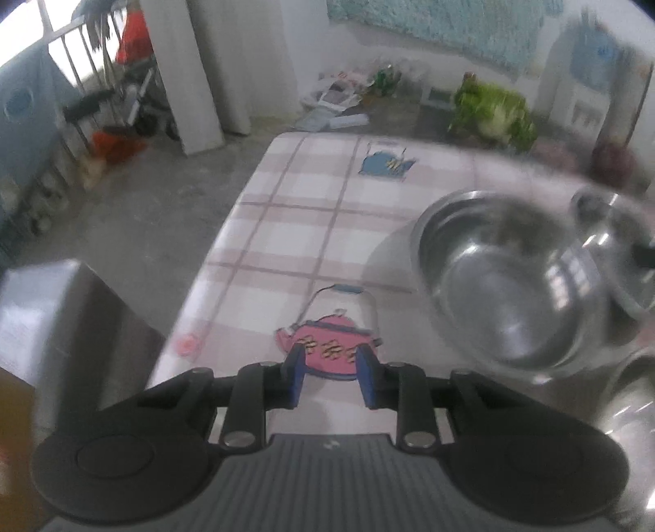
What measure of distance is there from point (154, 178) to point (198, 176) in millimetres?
291

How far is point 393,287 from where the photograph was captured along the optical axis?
242 mm

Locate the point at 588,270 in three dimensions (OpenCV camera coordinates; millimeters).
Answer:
(209, -7, 180)

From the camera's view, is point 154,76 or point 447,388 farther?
point 154,76

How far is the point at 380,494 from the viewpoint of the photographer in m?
0.04

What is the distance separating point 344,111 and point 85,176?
159.5 centimetres

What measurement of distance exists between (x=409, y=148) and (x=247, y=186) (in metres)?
0.20

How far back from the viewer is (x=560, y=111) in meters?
1.22

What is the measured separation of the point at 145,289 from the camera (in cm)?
89.6

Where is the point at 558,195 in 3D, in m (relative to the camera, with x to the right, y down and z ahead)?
(0.289, -0.105, 0.293)

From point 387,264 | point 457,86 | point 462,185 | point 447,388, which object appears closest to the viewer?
point 447,388

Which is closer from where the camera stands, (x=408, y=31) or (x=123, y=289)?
(x=123, y=289)

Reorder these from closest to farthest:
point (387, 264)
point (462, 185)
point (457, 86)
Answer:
point (387, 264) → point (462, 185) → point (457, 86)

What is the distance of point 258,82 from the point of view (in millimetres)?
1290

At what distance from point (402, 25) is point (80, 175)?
216.1 cm

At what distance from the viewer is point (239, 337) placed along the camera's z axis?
0.752 feet

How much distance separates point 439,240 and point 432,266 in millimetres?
23

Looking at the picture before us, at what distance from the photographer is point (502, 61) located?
49.12 inches

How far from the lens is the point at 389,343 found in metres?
0.22

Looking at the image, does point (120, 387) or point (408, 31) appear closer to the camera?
point (120, 387)

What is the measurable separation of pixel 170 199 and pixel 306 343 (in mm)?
1201

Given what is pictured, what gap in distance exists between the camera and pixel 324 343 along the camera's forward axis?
221 millimetres

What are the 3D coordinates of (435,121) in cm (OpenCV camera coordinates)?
(20.0, -29.4, 49.2)
